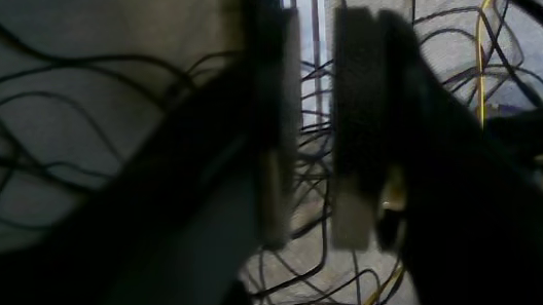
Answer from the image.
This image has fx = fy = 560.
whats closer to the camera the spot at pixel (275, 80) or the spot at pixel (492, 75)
the spot at pixel (275, 80)
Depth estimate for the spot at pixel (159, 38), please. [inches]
28in
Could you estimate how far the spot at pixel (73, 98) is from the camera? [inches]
29in
